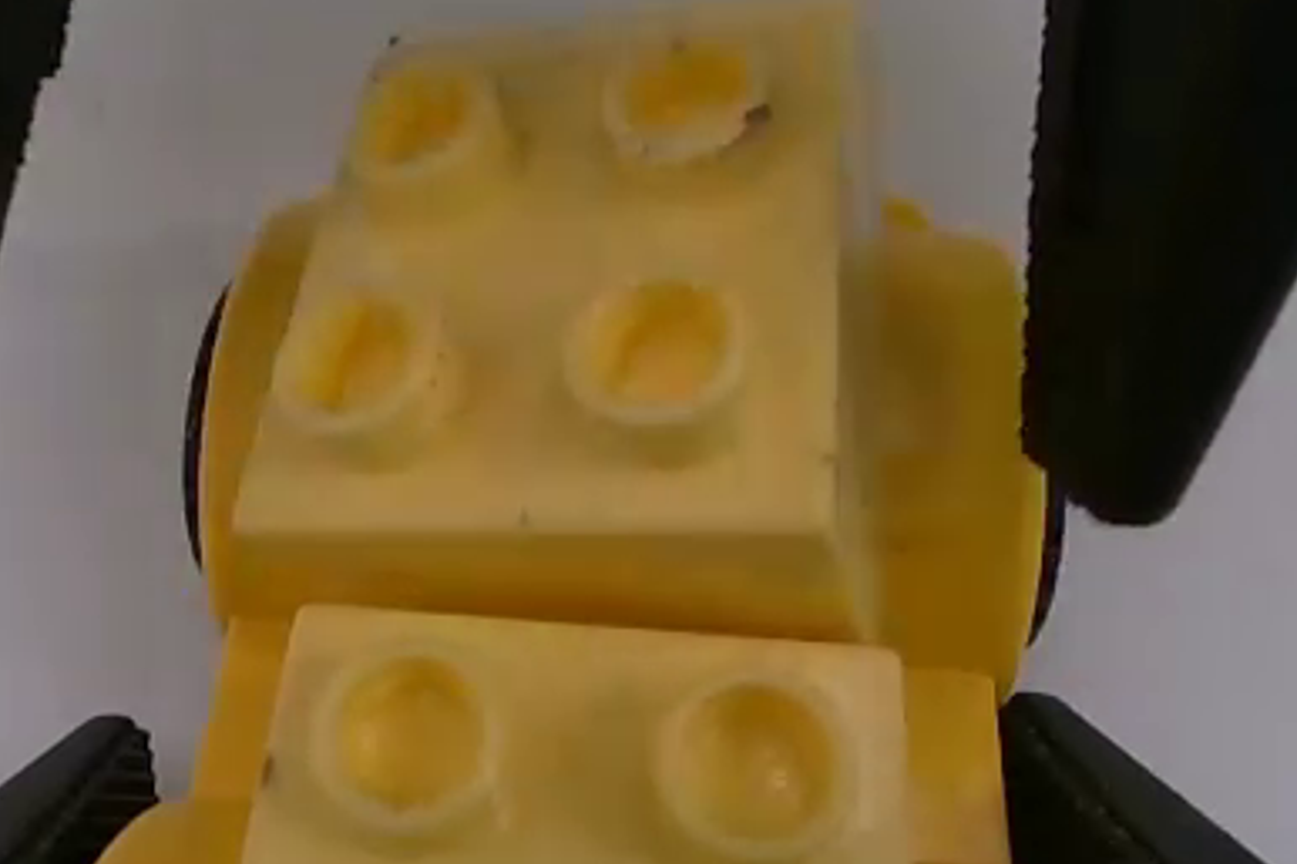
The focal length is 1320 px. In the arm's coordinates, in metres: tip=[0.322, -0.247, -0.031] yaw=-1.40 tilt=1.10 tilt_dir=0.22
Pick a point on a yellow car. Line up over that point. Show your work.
Yellow car: at (566, 835)
Where the gripper would land: (566, 781)
Offset right in the picture ≈ 0.003 m
Offset up in the picture ≈ -0.012 m
Picture right, in the arm's axes = (cos(yaw), sin(yaw)) = (cos(-1.40), sin(-1.40)) = (0.170, -0.985)
Picture up, in the arm's axes = (-sin(yaw), cos(yaw)) = (0.985, 0.170)
Move = offset right · picture right + offset up · picture up = 0.003 · (0.170, -0.985) + (-0.012) · (0.985, 0.170) = (-0.011, -0.005) m
New position = tip + move = (0.322, -0.247) + (-0.011, -0.005) = (0.311, -0.252) m
Distance to move = √((-0.011)² + (-0.005)²) = 0.012 m
Already lined up (within 0.02 m)? 0.012 < 0.02, so yes
